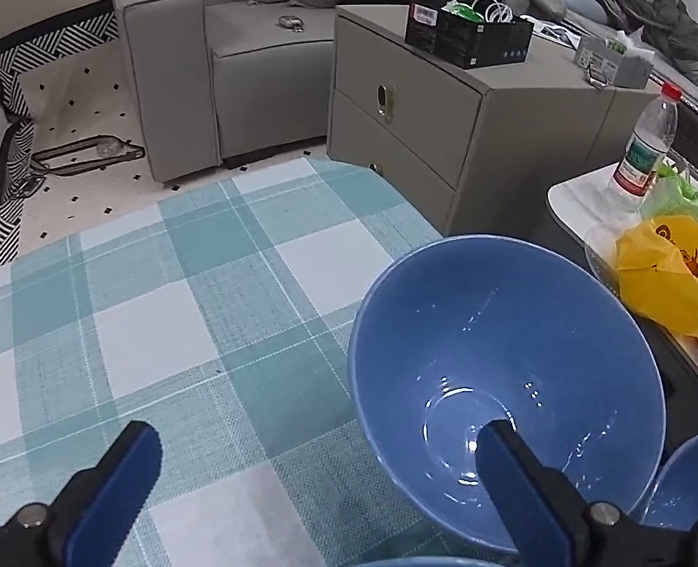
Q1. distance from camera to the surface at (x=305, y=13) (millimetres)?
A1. Depth: 1097 millimetres.

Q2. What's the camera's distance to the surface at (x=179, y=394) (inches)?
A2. That's 9.7 inches.

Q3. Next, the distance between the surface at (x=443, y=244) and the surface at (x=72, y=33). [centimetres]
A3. Straight line: 164.5 centimetres.

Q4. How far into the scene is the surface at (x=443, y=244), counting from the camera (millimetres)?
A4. 227 millimetres from the camera.

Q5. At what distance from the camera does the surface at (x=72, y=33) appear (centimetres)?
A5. Roughly 112.4 centimetres from the viewpoint.

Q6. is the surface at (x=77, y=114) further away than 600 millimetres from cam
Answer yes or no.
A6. yes

